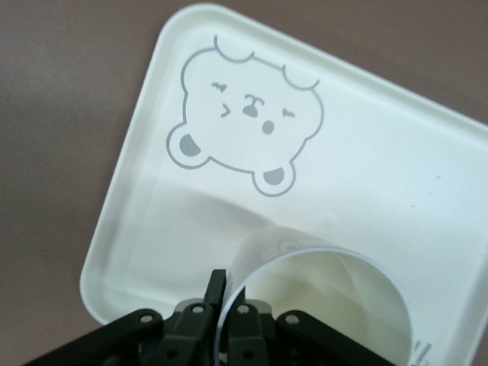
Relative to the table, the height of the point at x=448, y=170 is 0.0 cm.
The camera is 20.6 cm above the table.
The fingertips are 4.9 cm off the table.
